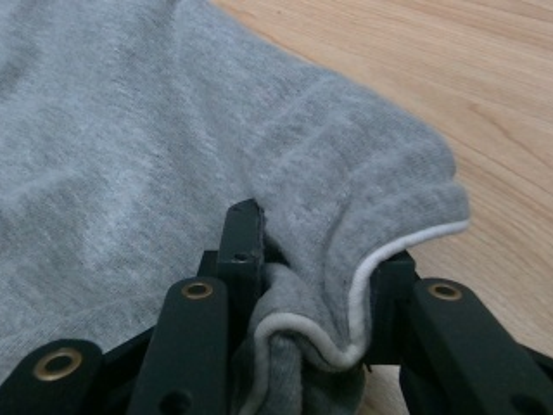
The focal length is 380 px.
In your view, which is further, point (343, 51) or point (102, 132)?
point (343, 51)

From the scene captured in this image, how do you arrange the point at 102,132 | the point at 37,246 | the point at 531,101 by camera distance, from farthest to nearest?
the point at 531,101, the point at 102,132, the point at 37,246

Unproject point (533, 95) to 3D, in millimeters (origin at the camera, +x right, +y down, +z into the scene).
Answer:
(95, -41, 141)

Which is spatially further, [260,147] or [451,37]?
[451,37]

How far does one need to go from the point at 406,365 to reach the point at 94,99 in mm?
122

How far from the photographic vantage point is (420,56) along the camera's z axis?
0.499 ft

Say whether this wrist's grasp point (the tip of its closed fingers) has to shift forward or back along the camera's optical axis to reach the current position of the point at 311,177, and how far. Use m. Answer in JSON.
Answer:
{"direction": "back", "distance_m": 0.028}

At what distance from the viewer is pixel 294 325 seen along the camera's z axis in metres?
0.071

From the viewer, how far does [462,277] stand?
0.117m

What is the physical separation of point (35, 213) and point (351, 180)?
81 mm

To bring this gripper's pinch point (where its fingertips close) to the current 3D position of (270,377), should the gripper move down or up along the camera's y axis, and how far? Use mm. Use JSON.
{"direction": "down", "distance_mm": 26}

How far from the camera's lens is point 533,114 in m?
0.138

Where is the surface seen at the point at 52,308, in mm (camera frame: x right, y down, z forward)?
(-54, 24, 88)

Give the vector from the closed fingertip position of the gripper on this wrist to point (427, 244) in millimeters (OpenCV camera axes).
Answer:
(43, 6, 9)

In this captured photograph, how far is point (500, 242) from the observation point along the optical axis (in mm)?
120

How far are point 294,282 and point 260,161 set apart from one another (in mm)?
31

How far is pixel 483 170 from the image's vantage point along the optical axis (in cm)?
13.1

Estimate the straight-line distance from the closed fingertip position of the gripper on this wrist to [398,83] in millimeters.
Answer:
77

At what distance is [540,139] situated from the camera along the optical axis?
134 millimetres

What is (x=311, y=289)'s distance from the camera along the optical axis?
80 mm

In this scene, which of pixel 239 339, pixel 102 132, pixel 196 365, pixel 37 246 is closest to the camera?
pixel 196 365

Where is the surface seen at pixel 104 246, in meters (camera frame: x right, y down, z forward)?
(-0.044, 0.010, 0.094)

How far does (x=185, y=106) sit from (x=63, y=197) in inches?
1.76

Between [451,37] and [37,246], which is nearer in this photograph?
[37,246]

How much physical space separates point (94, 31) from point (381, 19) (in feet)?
0.385

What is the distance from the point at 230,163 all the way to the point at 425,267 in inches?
2.72

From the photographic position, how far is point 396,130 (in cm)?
8.5
